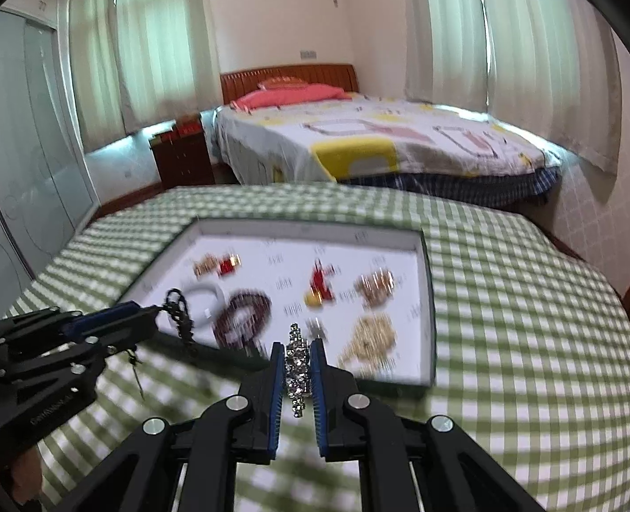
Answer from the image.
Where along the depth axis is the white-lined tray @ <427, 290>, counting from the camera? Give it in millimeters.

about 251 millimetres

